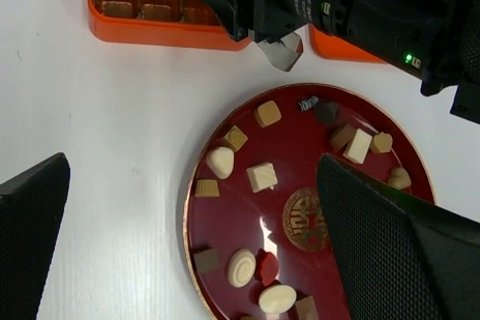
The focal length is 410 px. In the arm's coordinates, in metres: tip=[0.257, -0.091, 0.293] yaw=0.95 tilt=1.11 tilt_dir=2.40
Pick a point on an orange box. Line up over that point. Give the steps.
Orange box: at (144, 2)
Going straight down, the gripper lands at: (130, 192)
Gap right in the picture ≈ 0.007 m
Gap up in the picture ≈ 0.202 m
Picture right, in the arm's axes = (cos(yaw), sin(yaw)) = (cos(0.95), sin(0.95)) = (0.582, 0.813)
Picture up, in the arm's axes = (-sin(yaw), cos(yaw)) = (-0.813, 0.582)
Move = gap right * picture right + gap up * picture up = 0.007 * (0.582, 0.813) + 0.202 * (-0.813, 0.582) = (-0.160, 0.123) m
Target = tip + move = (0.257, -0.091) + (-0.160, 0.123) = (0.097, 0.032) m
Length of the move = sqrt((-0.160)^2 + 0.123^2) = 0.202 m
Lined up already (within 0.02 m)? 0.202 >= 0.02, so no
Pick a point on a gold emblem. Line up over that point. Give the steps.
Gold emblem: at (305, 227)
Going straight down, the gripper lands at: (130, 192)
Gap right in the picture ≈ 0.193 m
Gap up in the picture ≈ -0.039 m
Picture right, in the arm's axes = (cos(yaw), sin(yaw)) = (cos(0.95), sin(0.95)) = (0.582, 0.813)
Picture up, in the arm's axes = (-sin(yaw), cos(yaw)) = (-0.813, 0.582)
Move = gap right * picture right + gap up * picture up = 0.193 * (0.582, 0.813) + (-0.039) * (-0.813, 0.582) = (0.144, 0.134) m
Target = tip + move = (0.257, -0.091) + (0.144, 0.134) = (0.401, 0.043) m
Length of the move = sqrt(0.144^2 + 0.134^2) = 0.197 m
Lined up already (within 0.02 m)? 0.197 >= 0.02, so no
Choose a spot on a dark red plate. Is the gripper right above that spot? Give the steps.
Dark red plate: at (264, 222)
Going straight down, the gripper lands at: (130, 192)
Gap right in the picture ≈ 0.144 m
Gap up in the picture ≈ -0.032 m
Picture right, in the arm's axes = (cos(yaw), sin(yaw)) = (cos(0.95), sin(0.95)) = (0.582, 0.813)
Picture up, in the arm's axes = (-sin(yaw), cos(yaw)) = (-0.813, 0.582)
Move = gap right * picture right + gap up * picture up = 0.144 * (0.582, 0.813) + (-0.032) * (-0.813, 0.582) = (0.110, 0.098) m
Target = tip + move = (0.257, -0.091) + (0.110, 0.098) = (0.367, 0.007) m
Length of the move = sqrt(0.110^2 + 0.098^2) = 0.147 m
Lined up (within 0.02 m)? 0.147 >= 0.02, so no
